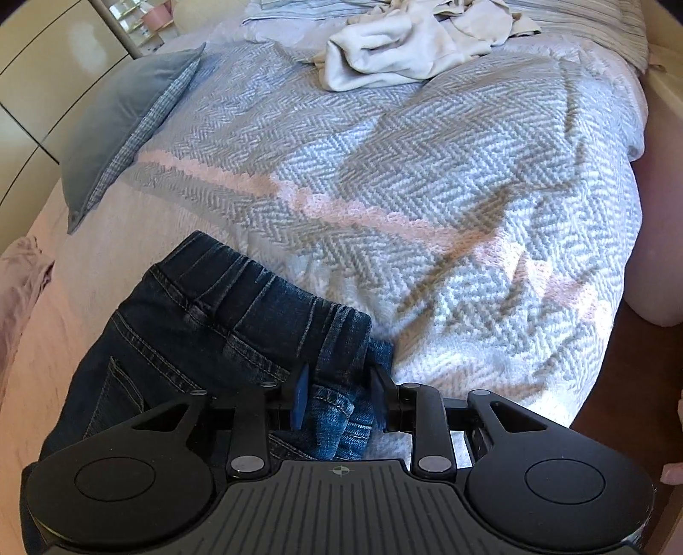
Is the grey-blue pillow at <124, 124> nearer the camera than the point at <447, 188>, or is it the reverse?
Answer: The point at <447, 188> is closest.
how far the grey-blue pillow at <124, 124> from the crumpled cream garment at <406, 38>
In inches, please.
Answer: Around 19.8 in.
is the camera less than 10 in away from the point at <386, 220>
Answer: yes
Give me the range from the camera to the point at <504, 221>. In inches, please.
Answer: I'd estimate 6.1 in.
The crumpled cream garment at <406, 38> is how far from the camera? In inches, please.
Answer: Close to 9.5 in.
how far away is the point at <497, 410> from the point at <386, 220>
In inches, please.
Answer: Looks like 5.7 in.
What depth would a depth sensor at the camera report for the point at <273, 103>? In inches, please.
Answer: Estimated at 13.3 in.
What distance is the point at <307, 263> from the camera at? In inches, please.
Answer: I'd estimate 8.1 in.
